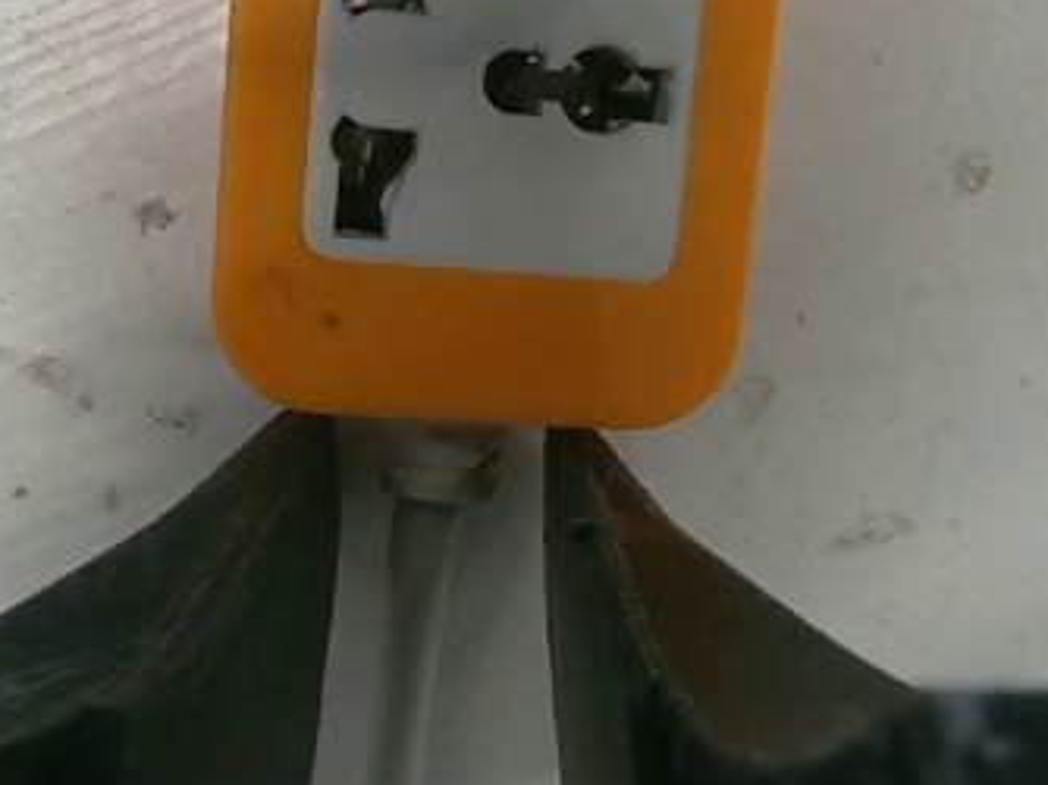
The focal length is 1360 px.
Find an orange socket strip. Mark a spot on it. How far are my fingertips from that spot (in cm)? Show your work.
Where the fingertips would meet: at (438, 438), depth ≈ 14.9 cm
Orange socket strip: at (359, 337), depth ≈ 12.3 cm
Ahead = object depth - fingertip depth = 12.3 - 14.9 = -2.6 cm
Right of the fingertips ≈ -0.6 cm
Down from the fingertips ≈ -1.2 cm
Straight-line distance = √(ahead² + right² + down²) = √((-2.6)² + (-0.6)² + (-1.2)²) = 2.9 cm
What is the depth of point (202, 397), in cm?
15.0
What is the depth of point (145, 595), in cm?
9.1
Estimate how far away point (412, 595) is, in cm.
15.6
